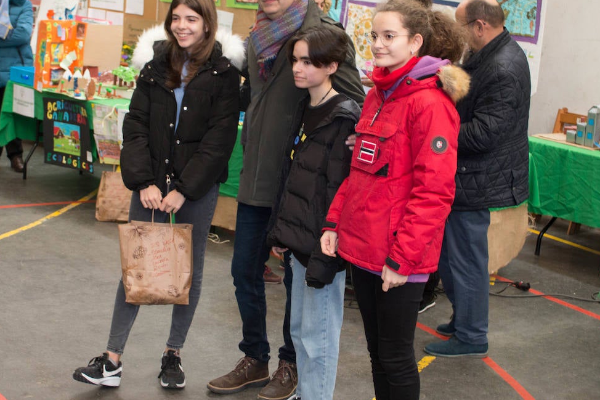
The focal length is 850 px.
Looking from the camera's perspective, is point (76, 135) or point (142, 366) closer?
point (142, 366)

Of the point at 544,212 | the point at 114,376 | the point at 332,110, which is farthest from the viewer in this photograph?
the point at 544,212

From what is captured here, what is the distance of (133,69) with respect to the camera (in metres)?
7.39

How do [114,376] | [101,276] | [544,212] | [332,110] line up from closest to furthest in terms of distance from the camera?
[332,110], [114,376], [101,276], [544,212]

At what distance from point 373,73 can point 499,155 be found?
1.52 metres

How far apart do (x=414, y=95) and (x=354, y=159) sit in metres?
0.31

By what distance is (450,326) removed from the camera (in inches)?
188

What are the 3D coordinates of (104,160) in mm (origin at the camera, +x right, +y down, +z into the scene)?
(-1542, -311, 6629)

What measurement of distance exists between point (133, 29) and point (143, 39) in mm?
4967

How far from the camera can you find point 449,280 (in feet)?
14.9

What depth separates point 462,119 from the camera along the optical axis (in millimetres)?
4319

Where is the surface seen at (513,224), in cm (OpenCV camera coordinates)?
(137, 16, 548)

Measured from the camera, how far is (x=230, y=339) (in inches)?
176

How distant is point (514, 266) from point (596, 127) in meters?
1.17

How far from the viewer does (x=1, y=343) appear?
13.8 ft

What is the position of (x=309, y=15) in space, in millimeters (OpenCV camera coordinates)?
(39, -755, 3444)

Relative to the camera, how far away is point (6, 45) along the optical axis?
766cm

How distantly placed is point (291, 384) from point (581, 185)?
3.10 m

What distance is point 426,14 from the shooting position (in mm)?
2946

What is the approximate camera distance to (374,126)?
295cm

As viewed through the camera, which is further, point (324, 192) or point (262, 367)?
point (262, 367)

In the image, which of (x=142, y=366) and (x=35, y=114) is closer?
(x=142, y=366)

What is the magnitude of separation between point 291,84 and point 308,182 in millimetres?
481
